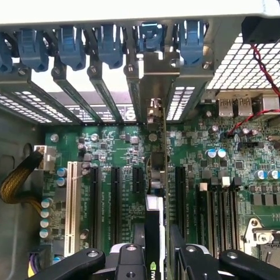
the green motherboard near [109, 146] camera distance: 9.1 inches.
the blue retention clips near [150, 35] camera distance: 4.6 inches.
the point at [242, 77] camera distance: 6.9 inches.
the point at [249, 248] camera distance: 8.2 inches.
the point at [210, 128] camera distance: 8.8 inches.
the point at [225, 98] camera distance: 8.3 inches.
